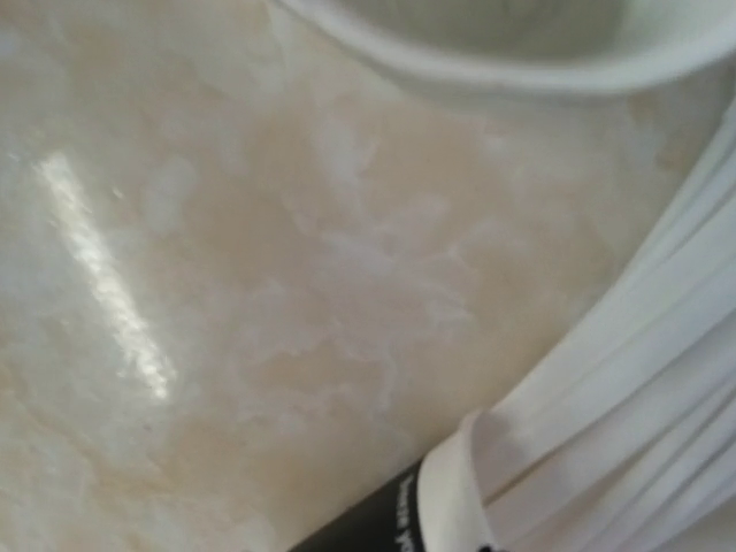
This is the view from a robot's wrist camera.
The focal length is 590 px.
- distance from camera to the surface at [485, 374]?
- About 18.3 cm.
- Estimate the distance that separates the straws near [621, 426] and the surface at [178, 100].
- 16.9 cm or so.
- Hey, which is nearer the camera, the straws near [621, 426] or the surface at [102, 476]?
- Pretty sure it's the straws near [621, 426].
